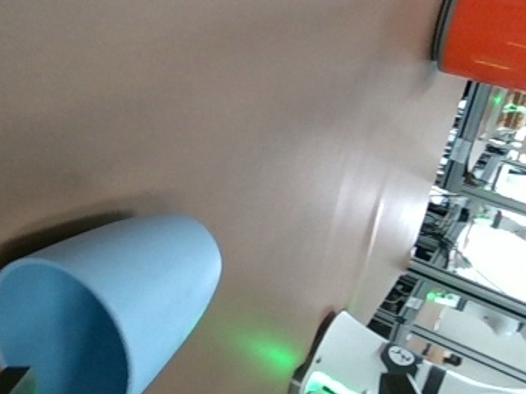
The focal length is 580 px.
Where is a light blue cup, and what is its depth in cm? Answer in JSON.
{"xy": [125, 316], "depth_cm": 23.0}
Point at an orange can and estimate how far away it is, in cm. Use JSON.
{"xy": [520, 24], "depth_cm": 78.7}
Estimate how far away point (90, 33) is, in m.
0.249
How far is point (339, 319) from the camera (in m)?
0.884
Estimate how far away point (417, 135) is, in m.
1.017
